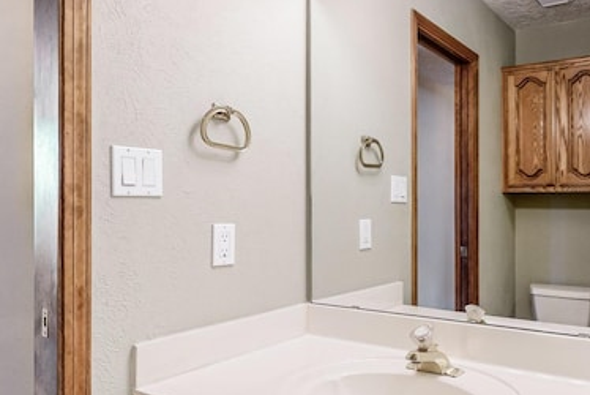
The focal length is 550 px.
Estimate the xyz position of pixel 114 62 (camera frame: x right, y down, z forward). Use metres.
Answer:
(-0.36, -0.27, 1.10)

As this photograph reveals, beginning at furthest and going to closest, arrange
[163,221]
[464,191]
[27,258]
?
1. [27,258]
2. [464,191]
3. [163,221]

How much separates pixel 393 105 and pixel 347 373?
764 mm

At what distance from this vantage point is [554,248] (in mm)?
1289

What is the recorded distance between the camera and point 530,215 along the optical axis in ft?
4.39

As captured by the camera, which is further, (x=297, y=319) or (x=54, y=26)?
(x=297, y=319)

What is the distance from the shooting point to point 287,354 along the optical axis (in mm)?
1366

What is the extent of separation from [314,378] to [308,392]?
0.06 meters

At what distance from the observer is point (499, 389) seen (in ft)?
3.64

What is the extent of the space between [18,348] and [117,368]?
3.89 ft

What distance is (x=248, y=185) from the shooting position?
1401 mm

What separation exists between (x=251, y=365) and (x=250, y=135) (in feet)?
1.83

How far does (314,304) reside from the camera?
5.16 ft

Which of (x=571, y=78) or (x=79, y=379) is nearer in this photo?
(x=79, y=379)

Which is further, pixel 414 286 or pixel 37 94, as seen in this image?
pixel 414 286

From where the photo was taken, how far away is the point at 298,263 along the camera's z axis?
5.14ft

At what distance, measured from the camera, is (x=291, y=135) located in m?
1.55

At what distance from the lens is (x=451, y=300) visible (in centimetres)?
141

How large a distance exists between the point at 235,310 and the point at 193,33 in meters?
0.67

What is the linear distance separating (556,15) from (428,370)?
86cm

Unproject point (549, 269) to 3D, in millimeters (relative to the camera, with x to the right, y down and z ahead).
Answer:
(595, 168, 1281)

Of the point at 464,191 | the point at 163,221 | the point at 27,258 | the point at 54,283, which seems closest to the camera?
the point at 54,283

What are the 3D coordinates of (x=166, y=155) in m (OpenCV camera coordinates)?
(-0.28, -0.09, 1.19)
